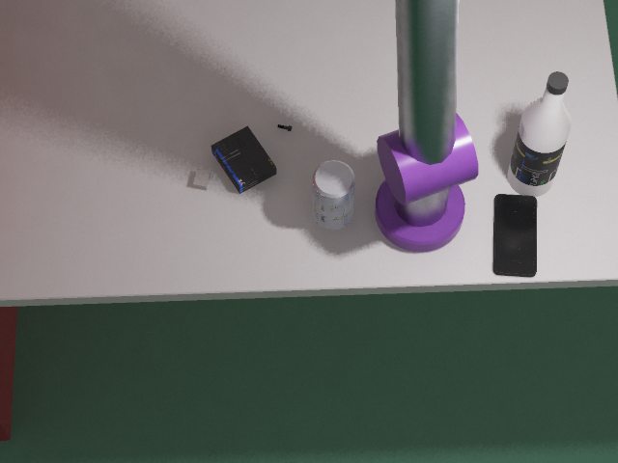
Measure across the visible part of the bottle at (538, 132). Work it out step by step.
Physical size ≈ 7.4 cm
Endpoints: (519, 127), (566, 140)
Size in the image = √((566 - 519)² + (140 - 127)²) = 49 px
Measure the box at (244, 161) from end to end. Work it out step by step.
Physical size ≈ 9.5 cm
Endpoints: (228, 136), (259, 183)
Size in the image = √((259 - 228)² + (183 - 136)²) = 56 px
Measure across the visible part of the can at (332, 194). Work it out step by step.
Physical size ≈ 6.3 cm
Endpoints: (313, 194), (353, 194)
Size in the image = 353 - 313 = 40 px
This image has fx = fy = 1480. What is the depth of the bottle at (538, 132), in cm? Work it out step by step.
Distance from the camera = focal length × physical size / size in the image = 1480 × 7.4 / 49 = 223.5 cm
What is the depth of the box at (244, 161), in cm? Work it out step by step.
Distance from the camera = focal length × physical size / size in the image = 1480 × 9.5 / 56 = 251.1 cm
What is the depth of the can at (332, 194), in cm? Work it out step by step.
Distance from the camera = focal length × physical size / size in the image = 1480 × 6.3 / 40 = 233.1 cm
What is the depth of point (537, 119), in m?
2.220
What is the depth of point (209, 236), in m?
2.374
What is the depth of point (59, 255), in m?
2.361
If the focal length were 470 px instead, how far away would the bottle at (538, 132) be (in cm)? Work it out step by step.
Distance from the camera = focal length × physical size / size in the image = 470 × 7.4 / 49 = 71.0 cm
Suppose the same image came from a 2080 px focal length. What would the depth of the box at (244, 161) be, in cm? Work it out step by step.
Distance from the camera = focal length × physical size / size in the image = 2080 × 9.5 / 56 = 352.9 cm
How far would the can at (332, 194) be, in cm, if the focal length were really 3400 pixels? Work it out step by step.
Distance from the camera = focal length × physical size / size in the image = 3400 × 6.3 / 40 = 535.5 cm
